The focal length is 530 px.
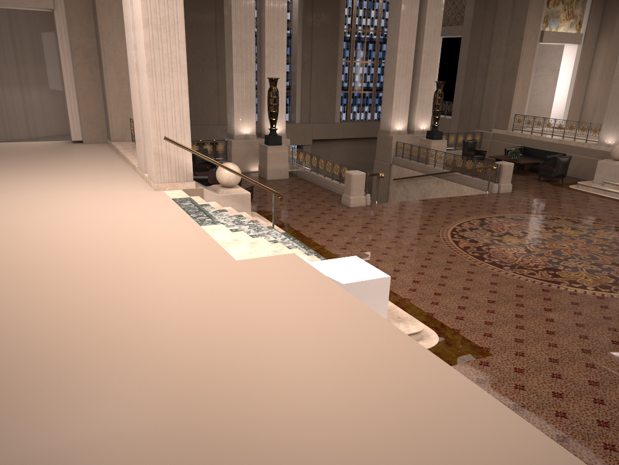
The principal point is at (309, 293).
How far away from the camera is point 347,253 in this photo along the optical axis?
9.75 m

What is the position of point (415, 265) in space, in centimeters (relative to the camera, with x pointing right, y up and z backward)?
(185, 49, -927)

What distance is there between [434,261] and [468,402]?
19.6 ft

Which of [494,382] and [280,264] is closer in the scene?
[494,382]

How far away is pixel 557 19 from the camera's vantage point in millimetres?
20350

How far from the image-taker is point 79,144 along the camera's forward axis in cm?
1455

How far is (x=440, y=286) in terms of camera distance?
27.6 feet

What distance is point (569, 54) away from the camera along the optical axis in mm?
21679

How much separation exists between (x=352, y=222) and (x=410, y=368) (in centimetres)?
781

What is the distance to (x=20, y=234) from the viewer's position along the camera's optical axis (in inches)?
278

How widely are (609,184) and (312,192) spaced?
8708 mm

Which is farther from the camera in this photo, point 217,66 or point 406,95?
point 217,66

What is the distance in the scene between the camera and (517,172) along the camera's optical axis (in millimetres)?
17905

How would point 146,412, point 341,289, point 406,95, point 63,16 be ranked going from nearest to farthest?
point 146,412 → point 341,289 → point 63,16 → point 406,95

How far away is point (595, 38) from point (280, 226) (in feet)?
59.7

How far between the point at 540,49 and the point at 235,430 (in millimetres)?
27108

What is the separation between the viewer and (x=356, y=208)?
12.9 m

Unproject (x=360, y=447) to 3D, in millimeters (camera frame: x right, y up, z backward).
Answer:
(317, -952, -3310)

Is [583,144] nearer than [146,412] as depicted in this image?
No

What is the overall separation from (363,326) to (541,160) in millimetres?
15984

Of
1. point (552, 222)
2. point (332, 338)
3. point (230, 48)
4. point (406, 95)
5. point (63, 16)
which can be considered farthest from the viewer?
point (406, 95)

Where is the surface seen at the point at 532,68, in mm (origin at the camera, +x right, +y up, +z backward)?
(8679, 8729, -20694)

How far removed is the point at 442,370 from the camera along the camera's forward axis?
4178 millimetres
